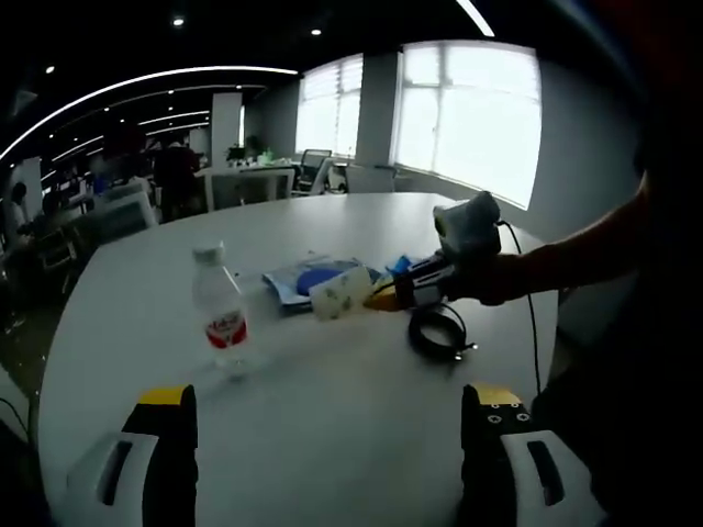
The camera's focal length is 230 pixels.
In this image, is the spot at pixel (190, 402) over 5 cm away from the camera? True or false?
true

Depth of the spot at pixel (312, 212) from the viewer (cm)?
85.6 cm

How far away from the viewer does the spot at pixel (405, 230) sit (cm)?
76.0 cm

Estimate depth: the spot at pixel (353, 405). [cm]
25.5 cm

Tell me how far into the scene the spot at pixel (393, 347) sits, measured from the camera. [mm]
338 mm

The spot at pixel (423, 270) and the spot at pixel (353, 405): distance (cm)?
19.4 cm

